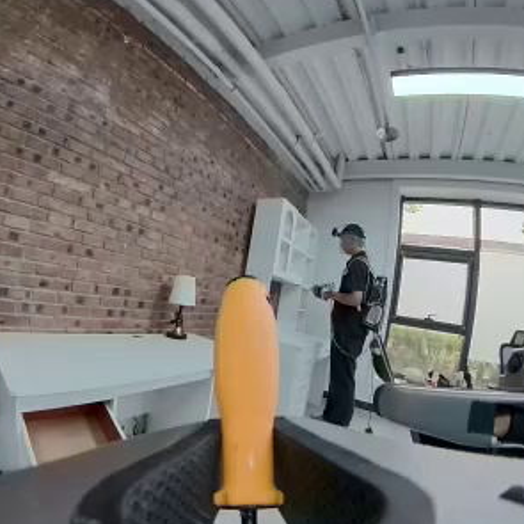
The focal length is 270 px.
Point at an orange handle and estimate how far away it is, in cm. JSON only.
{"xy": [244, 334], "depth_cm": 10.5}
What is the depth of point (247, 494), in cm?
8.0
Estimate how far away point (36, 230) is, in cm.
101.0
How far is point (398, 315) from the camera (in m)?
3.032
